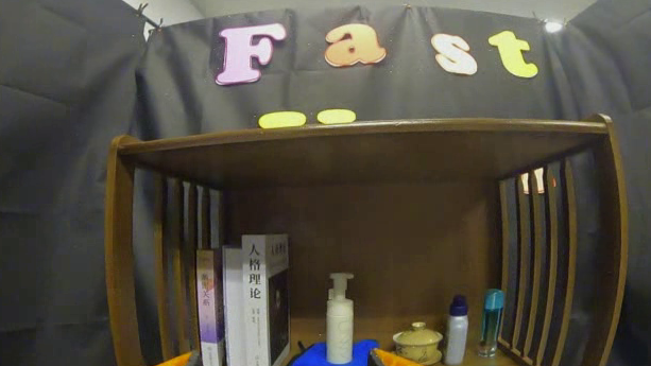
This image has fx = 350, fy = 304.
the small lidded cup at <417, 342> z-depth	477 millimeters
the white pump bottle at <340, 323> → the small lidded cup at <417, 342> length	130 millimeters
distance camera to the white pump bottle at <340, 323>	507 millimeters
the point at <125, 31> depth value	1149 millimeters
